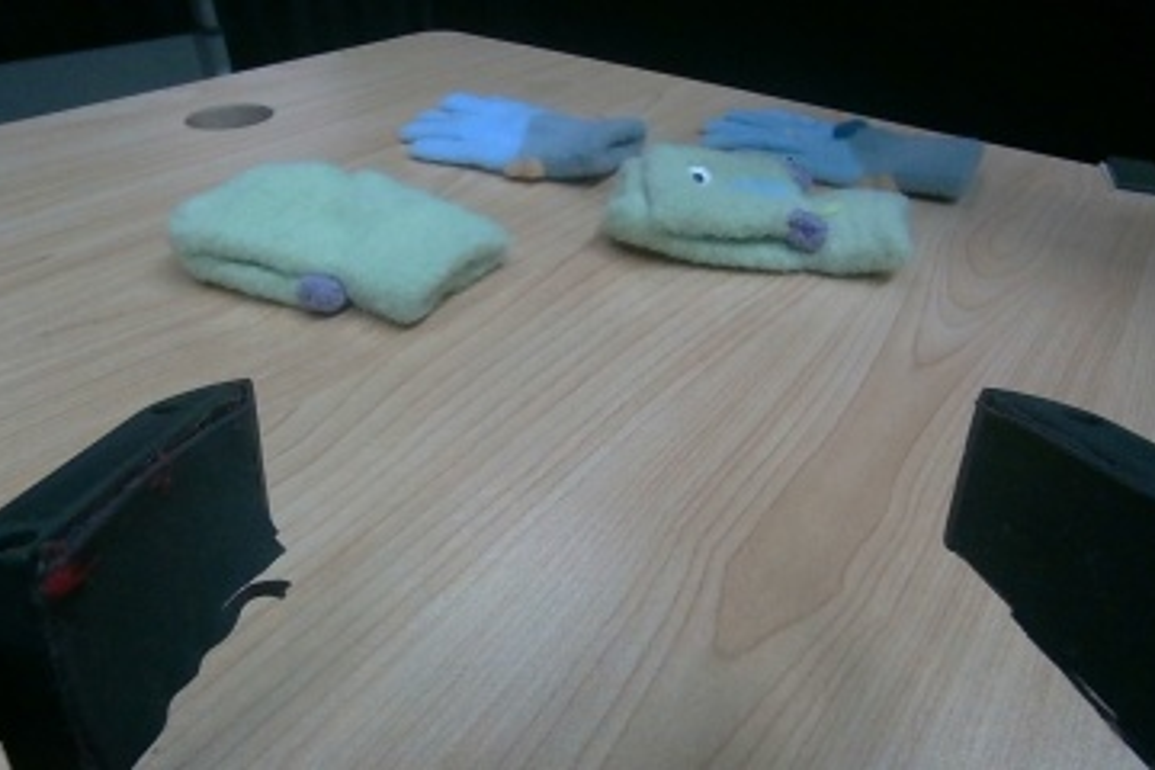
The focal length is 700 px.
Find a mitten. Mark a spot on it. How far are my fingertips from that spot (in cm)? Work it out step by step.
Where the fingertips would meet: at (601, 432), depth ≈ 11.4 cm
Mitten: at (845, 152), depth ≈ 33.8 cm
Forward = object depth - fingertip depth = 33.8 - 11.4 = 22.4 cm
Right of the fingertips ≈ 13.8 cm
Down from the fingertips ≈ -12.1 cm
Straight-line distance = sqrt(forward^2 + right^2 + down^2) = sqrt(22.4^2 + 13.8^2 + (-12.1)^2) = 29.0 cm
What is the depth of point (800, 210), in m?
0.27
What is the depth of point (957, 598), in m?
0.15
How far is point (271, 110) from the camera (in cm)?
42.1
